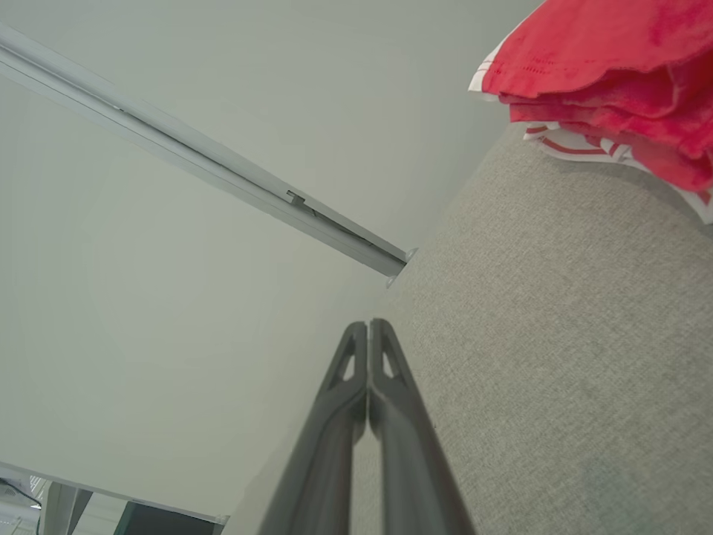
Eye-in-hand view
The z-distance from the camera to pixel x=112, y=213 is twenty-seven inches.
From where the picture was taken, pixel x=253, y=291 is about thirty inches away.
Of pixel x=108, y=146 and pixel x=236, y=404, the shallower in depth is pixel x=108, y=146.
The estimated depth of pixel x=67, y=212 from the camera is twenty-seven inches.
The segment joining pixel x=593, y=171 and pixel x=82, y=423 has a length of forty-six inches.
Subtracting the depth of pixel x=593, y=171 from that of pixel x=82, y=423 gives twenty-seven inches.
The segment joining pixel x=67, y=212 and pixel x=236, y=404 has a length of twenty-one inches.
